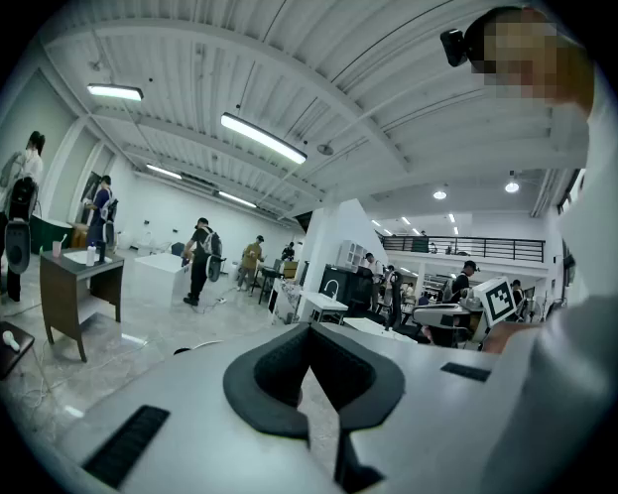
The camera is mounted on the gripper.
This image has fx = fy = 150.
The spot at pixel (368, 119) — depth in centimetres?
130
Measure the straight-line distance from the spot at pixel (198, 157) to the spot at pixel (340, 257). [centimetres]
463
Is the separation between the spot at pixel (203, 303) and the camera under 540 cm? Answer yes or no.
yes
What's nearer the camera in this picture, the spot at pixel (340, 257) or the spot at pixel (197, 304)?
spot at pixel (197, 304)
